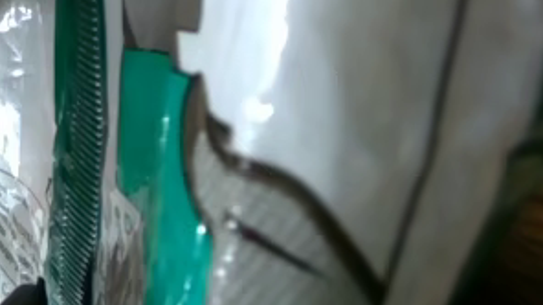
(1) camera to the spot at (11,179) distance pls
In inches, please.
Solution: about 5.1 in
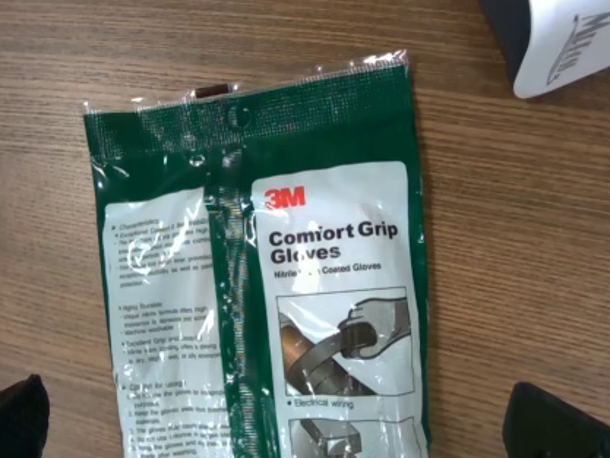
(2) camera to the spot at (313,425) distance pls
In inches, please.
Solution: about 7.1 in
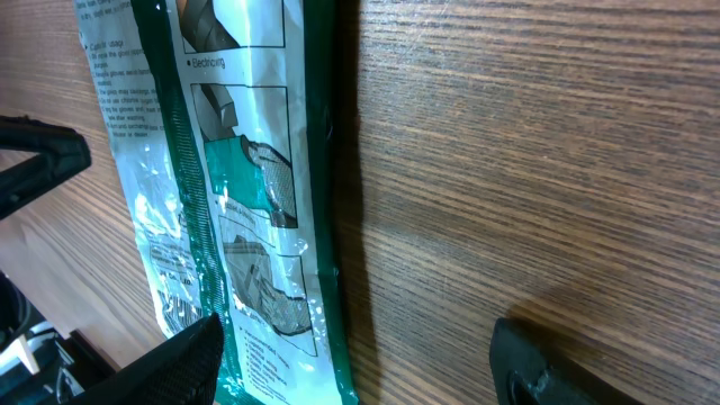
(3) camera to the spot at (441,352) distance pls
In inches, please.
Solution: about 4.4 in
